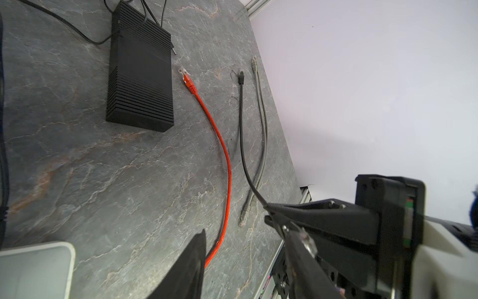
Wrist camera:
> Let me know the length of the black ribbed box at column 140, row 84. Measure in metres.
Somewhere around 0.135 m.
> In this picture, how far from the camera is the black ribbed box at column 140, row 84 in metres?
Close to 0.198 m.
